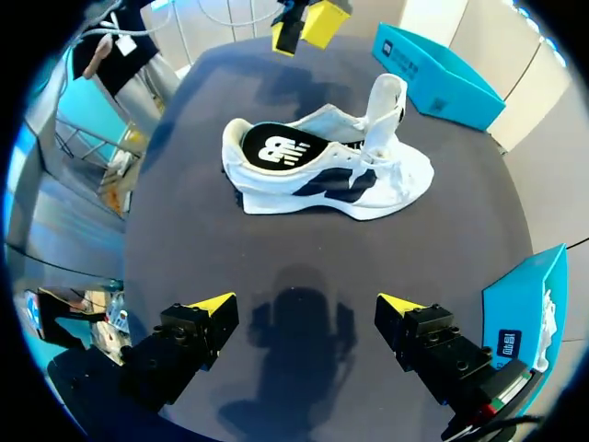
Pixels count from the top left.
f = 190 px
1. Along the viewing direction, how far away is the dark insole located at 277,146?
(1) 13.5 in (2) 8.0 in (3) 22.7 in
2
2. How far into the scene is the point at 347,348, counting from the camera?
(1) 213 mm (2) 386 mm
1
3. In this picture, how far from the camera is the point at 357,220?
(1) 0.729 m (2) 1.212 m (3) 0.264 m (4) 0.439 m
3
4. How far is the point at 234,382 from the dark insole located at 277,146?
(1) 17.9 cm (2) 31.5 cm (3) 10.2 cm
2
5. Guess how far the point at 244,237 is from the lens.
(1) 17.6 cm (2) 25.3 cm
2
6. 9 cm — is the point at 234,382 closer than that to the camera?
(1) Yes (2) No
2
